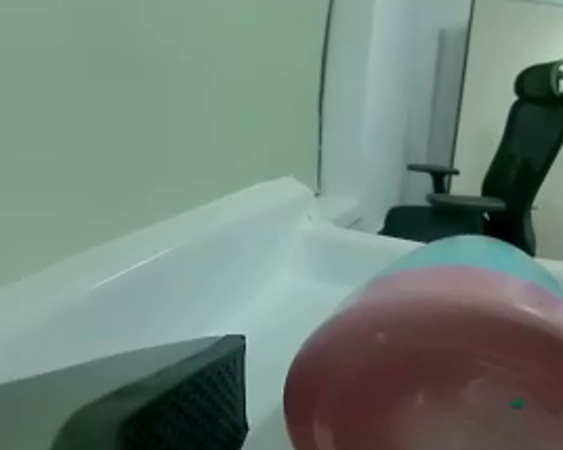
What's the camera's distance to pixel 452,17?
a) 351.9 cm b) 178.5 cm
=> b
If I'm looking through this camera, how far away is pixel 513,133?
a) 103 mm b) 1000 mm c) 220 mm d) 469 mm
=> b
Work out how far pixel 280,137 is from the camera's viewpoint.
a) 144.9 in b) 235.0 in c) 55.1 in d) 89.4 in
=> c
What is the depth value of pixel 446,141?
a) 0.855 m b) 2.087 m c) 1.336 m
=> b
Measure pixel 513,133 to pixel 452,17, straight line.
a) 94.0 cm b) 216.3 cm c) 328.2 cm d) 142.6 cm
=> d
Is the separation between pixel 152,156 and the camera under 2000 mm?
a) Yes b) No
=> a
